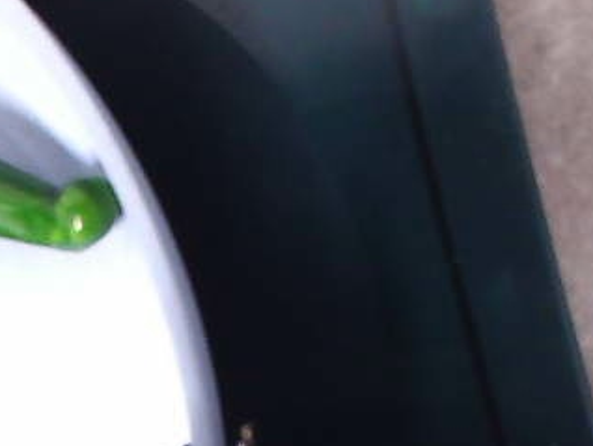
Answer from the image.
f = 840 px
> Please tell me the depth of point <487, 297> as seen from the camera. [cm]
About 12.3 cm.
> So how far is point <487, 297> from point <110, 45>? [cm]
Looks like 7.7 cm.
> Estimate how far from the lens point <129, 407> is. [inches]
5.7 in.
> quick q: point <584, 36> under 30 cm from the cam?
yep
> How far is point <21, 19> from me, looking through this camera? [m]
Estimated at 0.121 m.
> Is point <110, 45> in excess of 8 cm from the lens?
yep
